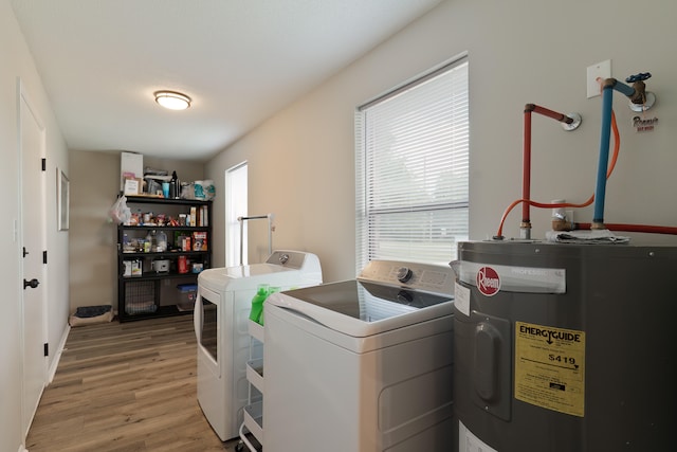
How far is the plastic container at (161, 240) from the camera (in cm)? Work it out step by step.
Edge pixels: (161, 230), (161, 252)
Real size ~ 31.3 cm
Apparent size = 252 - 230 = 22 px
Focal length ~ 330 px
Distance = focal length * real size / apparent size = 330 * 31.3 / 22 = 469.5 cm
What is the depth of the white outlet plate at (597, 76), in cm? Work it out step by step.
Edge pixels: (599, 62), (599, 95)
Real size ~ 11.0 cm
Apparent size = 95 - 62 = 33 px
Distance = focal length * real size / apparent size = 330 * 11.0 / 33 = 110.0 cm
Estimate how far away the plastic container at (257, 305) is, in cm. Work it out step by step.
Edge pixels: (262, 285), (254, 322)
Real size ~ 20.1 cm
Apparent size = sqrt((262 - 254)**2 + (322 - 285)**2) = 38 px
Distance = focal length * real size / apparent size = 330 * 20.1 / 38 = 174.6 cm
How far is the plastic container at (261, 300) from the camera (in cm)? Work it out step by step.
Edge pixels: (270, 286), (254, 322)
Real size ~ 22.7 cm
Apparent size = sqrt((270 - 254)**2 + (322 - 286)**2) = 39 px
Distance = focal length * real size / apparent size = 330 * 22.7 / 39 = 192.1 cm
